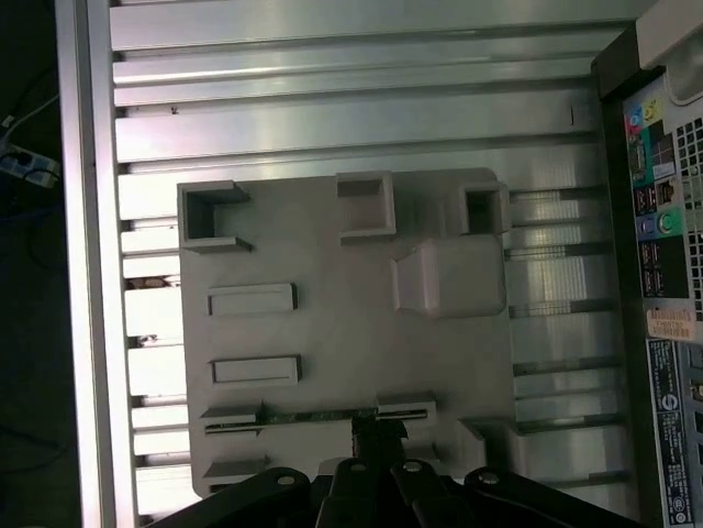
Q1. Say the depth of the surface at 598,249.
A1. Approx. 0.302 m

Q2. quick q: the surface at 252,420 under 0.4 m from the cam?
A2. Yes

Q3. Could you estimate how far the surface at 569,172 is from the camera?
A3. Approx. 0.304 m

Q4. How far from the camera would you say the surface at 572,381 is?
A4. Approx. 0.298 m

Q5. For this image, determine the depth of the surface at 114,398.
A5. Approx. 0.291 m

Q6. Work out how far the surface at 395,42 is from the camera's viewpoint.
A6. Approx. 0.306 m

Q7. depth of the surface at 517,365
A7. Approx. 0.298 m

